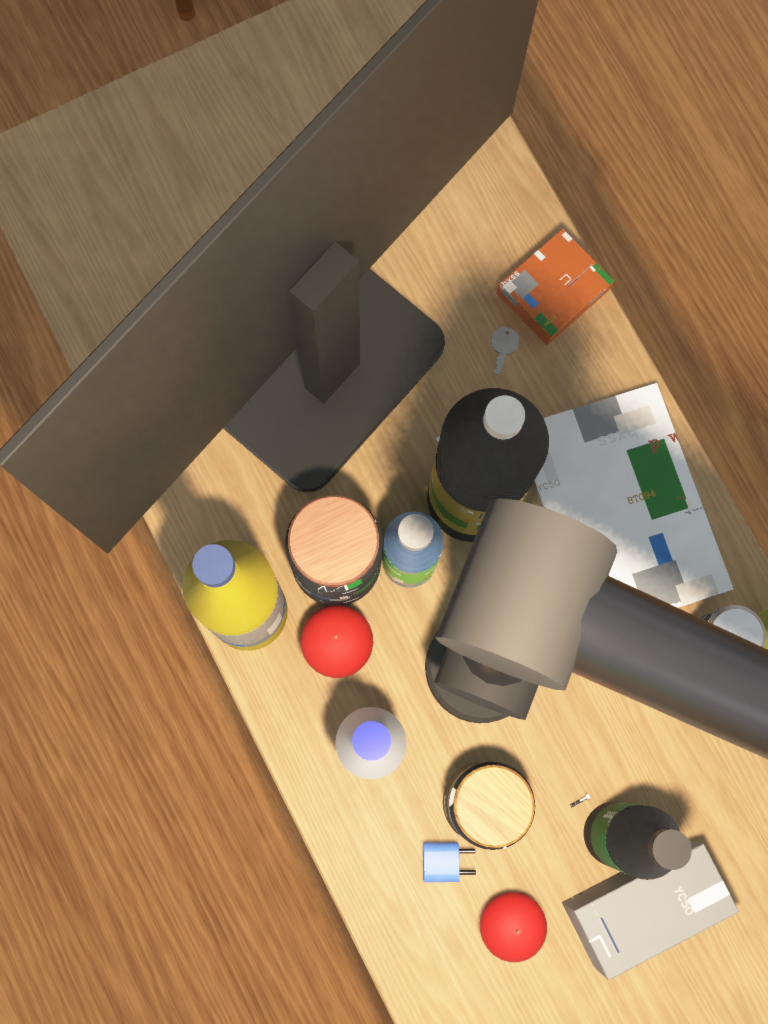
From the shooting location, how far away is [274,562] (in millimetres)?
1271

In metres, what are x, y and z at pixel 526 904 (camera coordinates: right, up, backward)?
(0.127, -0.351, -1.169)

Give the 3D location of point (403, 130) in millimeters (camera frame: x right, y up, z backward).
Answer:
(15, 288, -988)

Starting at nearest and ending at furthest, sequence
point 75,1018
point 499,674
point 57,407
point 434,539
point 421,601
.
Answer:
point 57,407, point 499,674, point 434,539, point 421,601, point 75,1018

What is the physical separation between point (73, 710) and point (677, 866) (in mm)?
1132

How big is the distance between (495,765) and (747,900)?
30.0 centimetres

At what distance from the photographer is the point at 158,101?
136.1 centimetres

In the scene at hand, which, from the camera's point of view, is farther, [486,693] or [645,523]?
[645,523]

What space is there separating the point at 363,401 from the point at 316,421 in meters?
0.051

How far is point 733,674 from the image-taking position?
0.763 metres

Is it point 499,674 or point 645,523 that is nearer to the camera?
point 499,674

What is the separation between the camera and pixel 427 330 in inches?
51.47

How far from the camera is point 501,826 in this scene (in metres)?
1.105

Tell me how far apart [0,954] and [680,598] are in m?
1.145

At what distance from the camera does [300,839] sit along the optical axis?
73.84 inches

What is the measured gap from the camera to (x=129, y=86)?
4.474 ft

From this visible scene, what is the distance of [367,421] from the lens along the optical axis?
128.9 centimetres

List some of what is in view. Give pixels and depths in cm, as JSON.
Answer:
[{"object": "bottle", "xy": [371, 743], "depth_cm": 101.2}]
